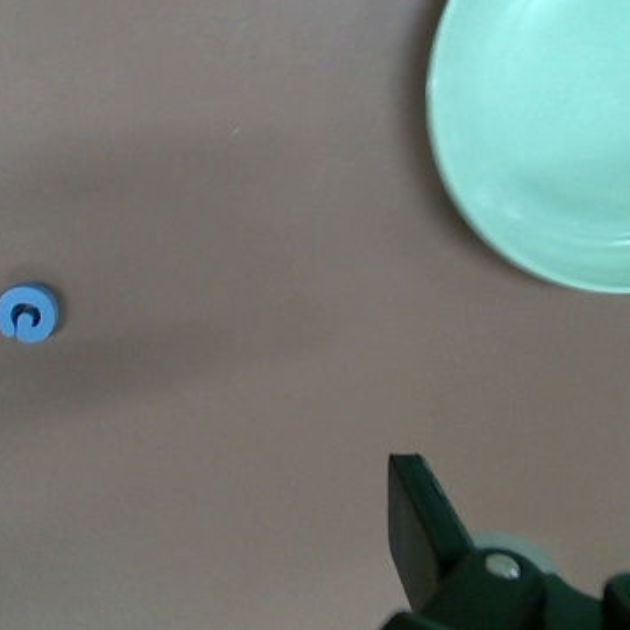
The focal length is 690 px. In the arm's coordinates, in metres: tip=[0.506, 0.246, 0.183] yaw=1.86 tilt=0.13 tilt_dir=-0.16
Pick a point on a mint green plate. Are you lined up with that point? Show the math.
Mint green plate: pixel (609, 80)
Where the gripper would land: (228, 249)
Offset right in the image ≈ 0.182 m
Offset up in the image ≈ 0.085 m
Image right, in the arm's axes = (cos(yaw), sin(yaw)) = (cos(1.86), sin(1.86)) = (-0.285, 0.958)
Image up, in the arm's axes = (-sin(yaw), cos(yaw)) = (-0.958, -0.285)
Move = offset right × image right + offset up × image up = 0.182 × (-0.285, 0.958) + 0.085 × (-0.958, -0.285) = (-0.133, 0.150) m
Goal = tip + move = (0.506, 0.246) + (-0.133, 0.150) = (0.373, 0.396) m
Length of the move = √((-0.133)² + 0.150²) = 0.200 m
Lined up (within 0.02 m)? 0.200 ≥ 0.02, so no
